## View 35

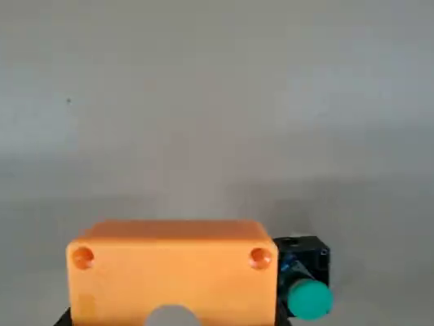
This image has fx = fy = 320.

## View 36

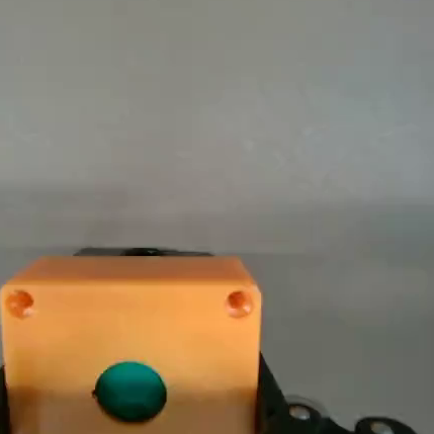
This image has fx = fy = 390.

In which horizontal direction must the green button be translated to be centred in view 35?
Left
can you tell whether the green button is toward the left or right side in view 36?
Left
